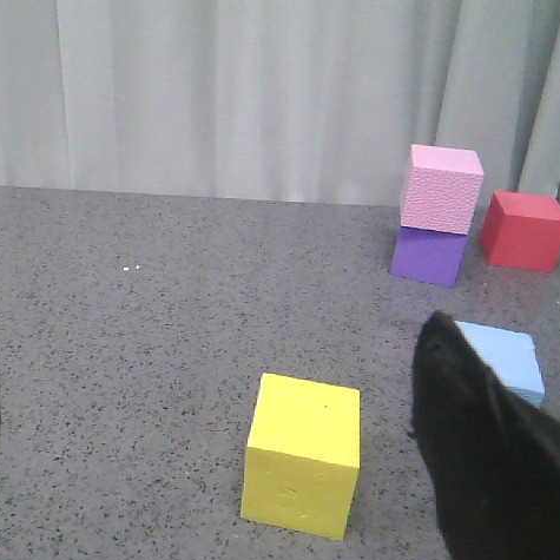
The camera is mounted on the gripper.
Taking its longest dimension, the yellow foam cube at pixel (304, 439) measures about 83mm.
The true width of the yellow foam cube at pixel (304, 439) is 58mm.
The estimated depth of the pink pebbled foam cube at pixel (443, 177) from the camera is 514mm.
When the purple foam cube at pixel (427, 256) and the yellow foam cube at pixel (304, 439) are compared by distance to the camera, the closer is the yellow foam cube.
